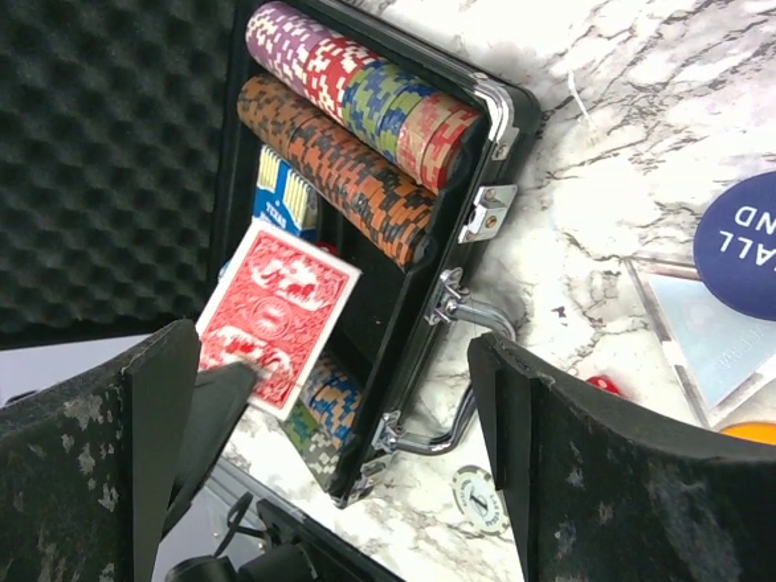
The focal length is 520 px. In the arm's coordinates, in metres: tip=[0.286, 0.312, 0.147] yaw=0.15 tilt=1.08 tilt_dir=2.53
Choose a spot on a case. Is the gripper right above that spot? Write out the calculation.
Case: at (94, 173)
Spot straight below the gripper: (585, 281)
Offset right in the image ≈ -0.288 m
Offset up in the image ≈ 0.048 m
Image right, in the arm's axes = (cos(yaw), sin(yaw)) = (cos(0.15), sin(0.15)) = (0.989, 0.149)
Image up, in the arm's axes = (-sin(yaw), cos(yaw)) = (-0.149, 0.989)
Move = offset right * image right + offset up * image up = -0.288 * (0.989, 0.149) + 0.048 * (-0.149, 0.989) = (-0.292, 0.005) m
Goal = tip + move = (0.286, 0.312) + (-0.292, 0.005) = (-0.006, 0.317) m
Length of the move = sqrt((-0.292)^2 + 0.005^2) = 0.292 m
Lined up (within 0.02 m)? 0.292 >= 0.02, so no
